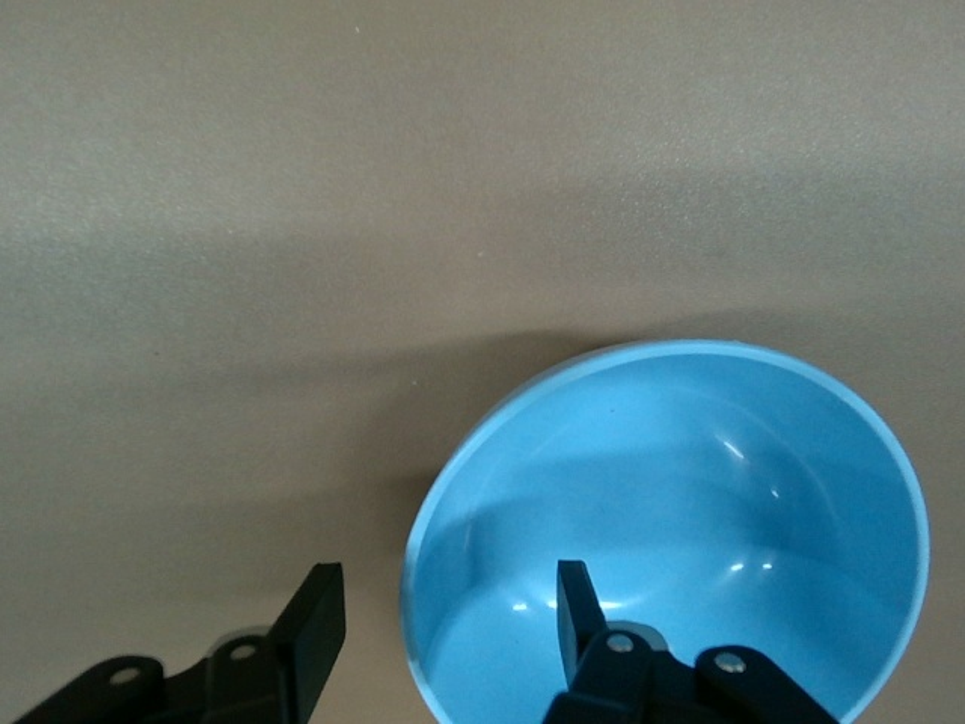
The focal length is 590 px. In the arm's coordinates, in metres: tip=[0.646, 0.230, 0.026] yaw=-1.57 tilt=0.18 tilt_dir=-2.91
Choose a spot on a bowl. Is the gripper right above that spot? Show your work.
Bowl: pixel (709, 500)
Going straight down, the gripper lands at: (450, 580)
Gap right in the picture: about 0.084 m
Gap up in the picture: about 0.011 m
Picture right, in the arm's axes = (cos(yaw), sin(yaw)) = (cos(-1.57), sin(-1.57)) = (0.001, -1.000)
Picture up, in the arm's axes = (-sin(yaw), cos(yaw)) = (1.000, 0.001)
Move = gap right * picture right + gap up * picture up = 0.084 * (0.001, -1.000) + 0.011 * (1.000, 0.001) = (0.011, -0.084) m
Target = tip + move = (0.646, 0.230) + (0.011, -0.084) = (0.657, 0.146) m
Distance to move = sqrt(0.011^2 + (-0.084)^2) = 0.085 m
Lined up (within 0.02 m)? 0.085 >= 0.02, so no
